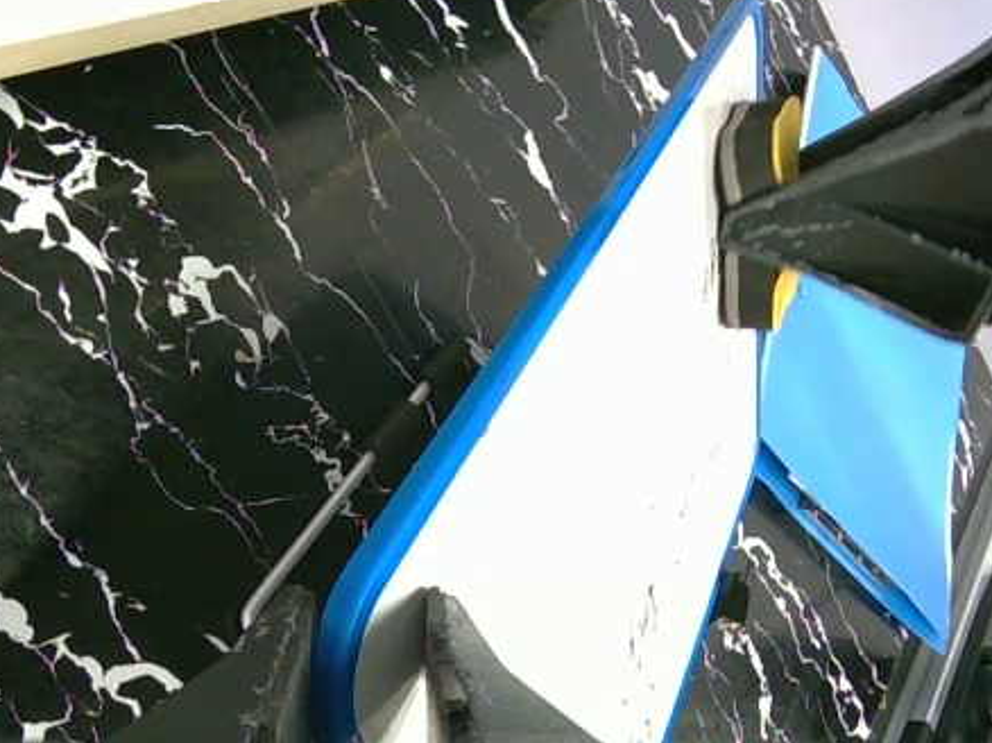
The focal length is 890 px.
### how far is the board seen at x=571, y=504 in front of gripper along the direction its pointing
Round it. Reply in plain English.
The approach depth from the fingertips to the board seen at x=571, y=504 is about 5 cm.

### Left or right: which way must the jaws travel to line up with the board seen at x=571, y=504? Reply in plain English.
With the gripper as reference, the board seen at x=571, y=504 sits to the right.

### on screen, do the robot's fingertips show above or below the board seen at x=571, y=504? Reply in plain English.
In the shot, the robot's fingertips are below the board seen at x=571, y=504.

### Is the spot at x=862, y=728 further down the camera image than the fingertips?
Yes.

